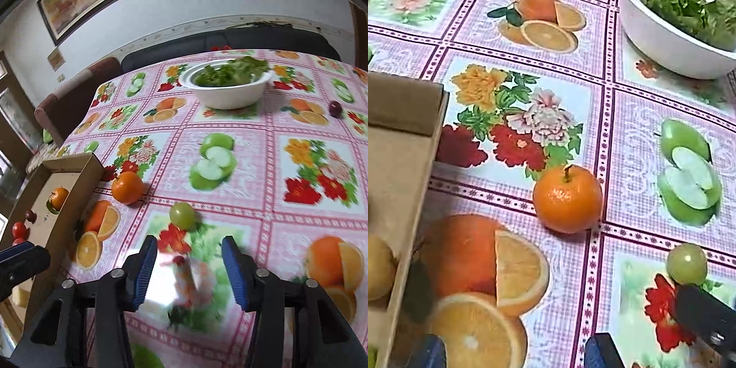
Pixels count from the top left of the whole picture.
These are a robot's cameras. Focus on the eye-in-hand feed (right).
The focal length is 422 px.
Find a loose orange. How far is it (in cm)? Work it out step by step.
Pixel: (567, 197)
Edge pixels: (532, 200), (603, 200)
Apparent span = 603 - 532 = 71 px
True span ≈ 3.5 cm
Depth = focal length × true span / apparent span = 422 × 3.5 / 71 = 20.8 cm
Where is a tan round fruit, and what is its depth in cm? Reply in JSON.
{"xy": [368, 268], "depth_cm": 16.9}
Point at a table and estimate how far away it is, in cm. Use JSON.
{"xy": [671, 144], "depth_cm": 26.9}
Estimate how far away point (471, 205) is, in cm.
22.1
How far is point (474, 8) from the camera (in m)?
0.31
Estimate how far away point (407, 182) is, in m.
0.22
